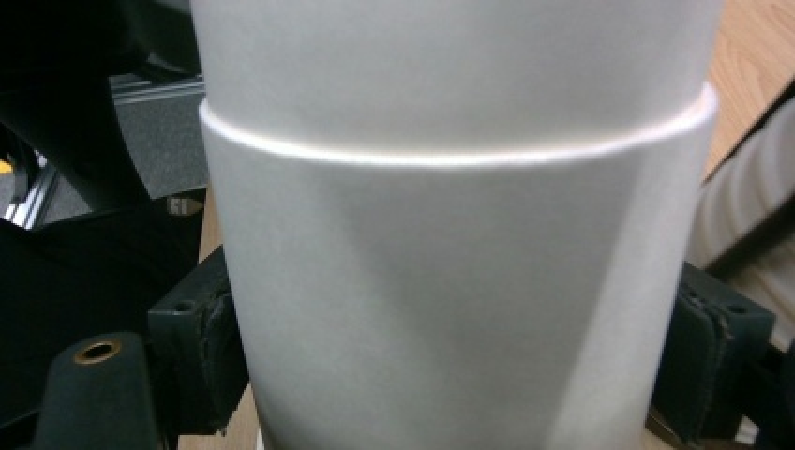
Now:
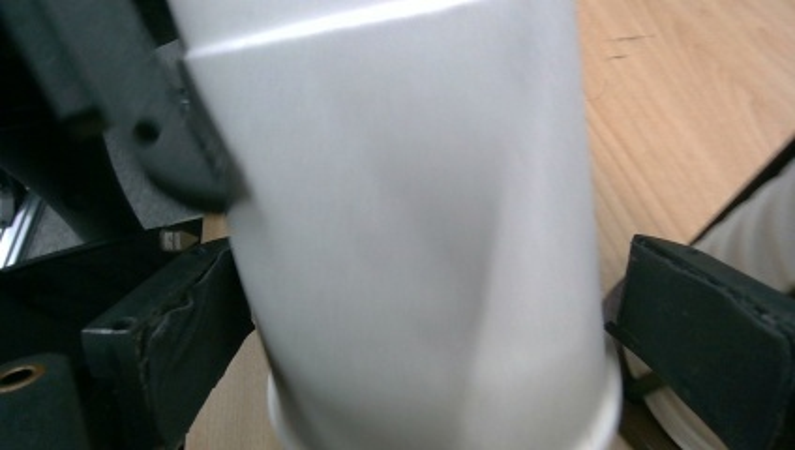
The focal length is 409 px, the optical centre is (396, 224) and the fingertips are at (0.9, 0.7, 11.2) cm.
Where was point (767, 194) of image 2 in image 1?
[755, 142]
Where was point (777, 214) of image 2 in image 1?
[762, 158]
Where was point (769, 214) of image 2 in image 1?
[754, 159]
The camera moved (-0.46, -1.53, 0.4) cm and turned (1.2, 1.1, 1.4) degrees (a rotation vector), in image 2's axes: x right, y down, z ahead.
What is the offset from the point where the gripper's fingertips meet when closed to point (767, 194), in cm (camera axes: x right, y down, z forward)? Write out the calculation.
Match in image 1: (755, 142)
Lens distortion: small
Corrected for the turn = (755, 142) rotated by (-1.2, -1.1, -1.4) degrees = (738, 144)
Shift in y = 144 - 194 = -50 px
Pixels from centre = 144 - 224 = -80 px
Depth = (focal length * move down - pixels from centre * move ahead) / shift = (409 * (-1.53) - (-80) * 0.4) / (-50) = (-625.77 - (-32)) / (-50) = -593.77 / (-50) = 11.9 cm
Right of the camera = (x - centre x) * depth / focal length = (767 - 396) * 11.9 / 409 = 10.8 cm
Down from the camera = (y - centre y) * depth / focal length = (194 - 224) * 11.9 / 409 = -0.9 cm
From the fingertips = (right, down, depth) - fingertips = (10.8, -0.9, 11.9) - (0.9, 0.7, 11.2) = (9.9, -1.6, 0.7) cm
Between the fingers? no
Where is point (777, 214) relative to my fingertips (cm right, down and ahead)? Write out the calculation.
Match in image 1: (762, 158)
Lens distortion: small
Corrected for the turn = (762, 158) rotated by (-1.2, -1.1, -1.4) degrees = (745, 159)
Shift in y = 159 - 214 = -55 px
Pixels from centre = 159 - 224 = -65 px
Depth = (focal length * move down - pixels from centre * move ahead) / shift = (409 * (-1.53) - (-65) * 0.4) / (-55) = (-625.77 - (-26)) / (-55) = -599.77 / (-55) = 10.9 cm
Right of the camera = (x - centre x) * depth / focal length = (777 - 396) * 10.9 / 409 = 10.2 cm
Down from the camera = (y - centre y) * depth / focal length = (214 - 224) * 10.9 / 409 = -0.3 cm
From the fingertips = (right, down, depth) - fingertips = (10.2, -0.3, 10.9) - (0.9, 0.7, 11.2) = (9.3, -1.0, -0.3) cm
Between the fingers? no
